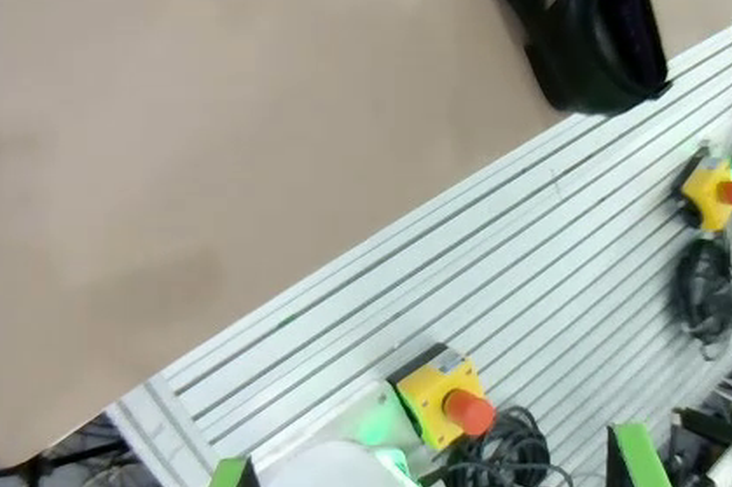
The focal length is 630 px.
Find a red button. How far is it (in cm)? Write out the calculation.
Location: (463, 407)
Endpoints: (451, 392), (488, 429)
Apparent span = √((488 − 451)² + (429 − 392)²) = 52 px
True span ≈ 5.1 cm
Distance from the camera = focal length × true span / apparent span = 630 × 5.1 / 52 = 61.8 cm
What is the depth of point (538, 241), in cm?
72.9
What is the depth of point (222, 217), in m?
0.39
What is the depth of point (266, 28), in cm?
37.6
